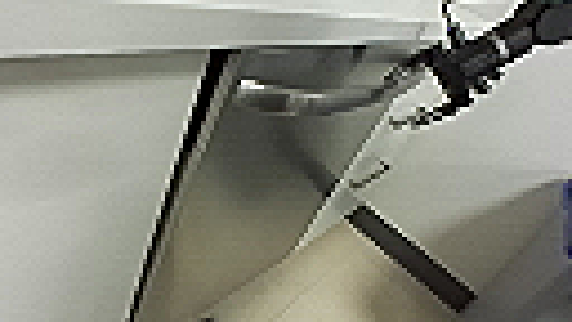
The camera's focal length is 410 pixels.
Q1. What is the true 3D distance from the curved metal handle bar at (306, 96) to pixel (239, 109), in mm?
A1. 82

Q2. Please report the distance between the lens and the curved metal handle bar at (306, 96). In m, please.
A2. 0.486

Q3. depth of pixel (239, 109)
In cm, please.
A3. 47.3

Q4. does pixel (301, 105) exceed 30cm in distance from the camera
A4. yes

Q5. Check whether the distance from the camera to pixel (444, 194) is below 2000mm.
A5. yes

